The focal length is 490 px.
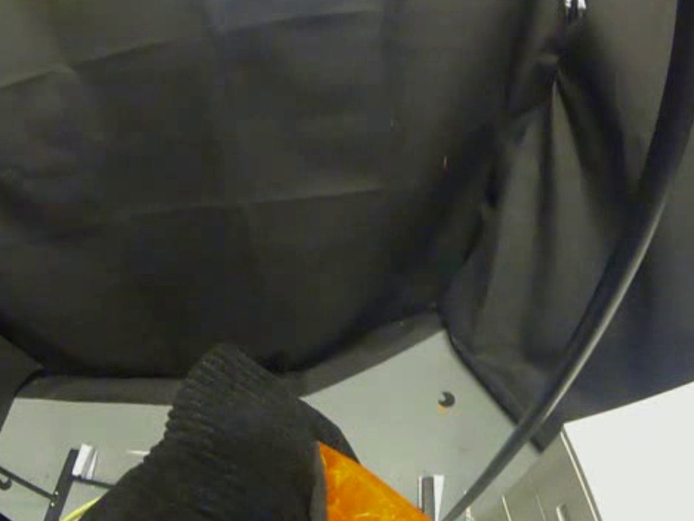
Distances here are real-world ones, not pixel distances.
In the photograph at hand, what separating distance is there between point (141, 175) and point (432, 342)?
0.81 metres

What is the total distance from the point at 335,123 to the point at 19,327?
0.86 metres

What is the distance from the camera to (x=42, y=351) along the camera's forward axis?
0.95 meters

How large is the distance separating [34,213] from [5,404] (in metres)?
0.64

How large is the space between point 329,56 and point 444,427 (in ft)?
2.87

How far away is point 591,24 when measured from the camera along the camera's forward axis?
0.63 metres

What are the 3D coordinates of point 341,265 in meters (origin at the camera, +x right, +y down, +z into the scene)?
(-0.011, 0.012, 0.950)

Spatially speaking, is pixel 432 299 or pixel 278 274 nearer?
pixel 278 274

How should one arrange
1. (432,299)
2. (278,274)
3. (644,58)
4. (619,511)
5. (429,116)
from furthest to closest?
1. (432,299)
2. (278,274)
3. (429,116)
4. (644,58)
5. (619,511)

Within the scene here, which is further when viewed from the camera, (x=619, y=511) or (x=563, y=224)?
(x=563, y=224)

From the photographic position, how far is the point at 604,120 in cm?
70.6

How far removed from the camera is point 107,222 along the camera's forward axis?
80.9 centimetres

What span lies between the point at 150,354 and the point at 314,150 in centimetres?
64.6

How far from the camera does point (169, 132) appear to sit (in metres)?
0.74

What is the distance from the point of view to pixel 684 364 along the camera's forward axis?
2.218 ft

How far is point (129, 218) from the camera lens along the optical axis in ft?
2.67

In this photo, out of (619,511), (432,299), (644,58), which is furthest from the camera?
(432,299)

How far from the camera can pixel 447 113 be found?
790 millimetres

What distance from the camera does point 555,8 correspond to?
65.7cm

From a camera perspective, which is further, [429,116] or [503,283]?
[503,283]

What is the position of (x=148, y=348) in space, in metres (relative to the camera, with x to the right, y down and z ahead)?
(-0.448, 0.232, 0.999)

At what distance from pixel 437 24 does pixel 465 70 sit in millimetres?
102

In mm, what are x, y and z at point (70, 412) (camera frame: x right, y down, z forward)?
(-676, 438, 980)
